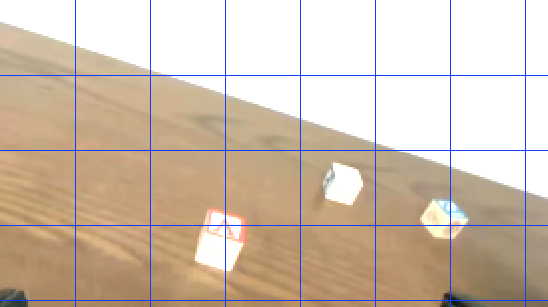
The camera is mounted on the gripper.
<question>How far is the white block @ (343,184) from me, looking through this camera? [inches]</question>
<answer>18.0</answer>
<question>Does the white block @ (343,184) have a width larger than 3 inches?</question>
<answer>nope</answer>
